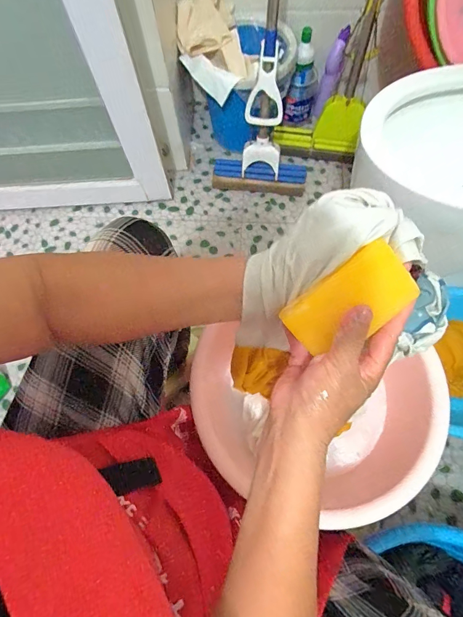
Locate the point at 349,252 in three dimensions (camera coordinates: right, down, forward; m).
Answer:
(0.095, -0.045, 0.278)

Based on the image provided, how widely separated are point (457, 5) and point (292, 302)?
838 mm

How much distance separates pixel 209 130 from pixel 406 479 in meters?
1.140

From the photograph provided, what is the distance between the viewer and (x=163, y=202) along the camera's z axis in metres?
1.052

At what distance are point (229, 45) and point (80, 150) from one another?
46.3cm

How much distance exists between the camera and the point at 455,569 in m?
0.626

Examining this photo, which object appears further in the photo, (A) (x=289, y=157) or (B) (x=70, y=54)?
(A) (x=289, y=157)

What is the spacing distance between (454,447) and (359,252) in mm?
732

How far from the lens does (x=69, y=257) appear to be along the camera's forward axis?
1.036 feet

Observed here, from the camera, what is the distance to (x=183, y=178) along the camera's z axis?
108.4 centimetres

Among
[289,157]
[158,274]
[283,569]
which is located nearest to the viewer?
[283,569]

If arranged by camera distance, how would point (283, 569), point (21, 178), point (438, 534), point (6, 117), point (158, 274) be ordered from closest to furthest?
point (283, 569) < point (158, 274) < point (438, 534) < point (6, 117) < point (21, 178)

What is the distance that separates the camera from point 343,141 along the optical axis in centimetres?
101.5

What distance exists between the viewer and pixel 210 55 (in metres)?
0.892

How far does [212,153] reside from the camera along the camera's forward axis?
3.668 feet

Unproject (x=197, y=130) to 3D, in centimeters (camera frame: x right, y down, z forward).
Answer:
(-11.3, -59.8, 116.0)

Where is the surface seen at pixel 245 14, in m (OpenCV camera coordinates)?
(0.038, -0.813, 0.952)

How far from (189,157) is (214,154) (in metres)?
0.082

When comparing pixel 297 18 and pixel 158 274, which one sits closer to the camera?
pixel 158 274

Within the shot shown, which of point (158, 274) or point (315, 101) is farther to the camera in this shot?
point (315, 101)

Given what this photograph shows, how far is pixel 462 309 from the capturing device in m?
0.752

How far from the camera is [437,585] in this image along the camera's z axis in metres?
0.614

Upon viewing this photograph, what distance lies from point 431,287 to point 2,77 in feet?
2.849
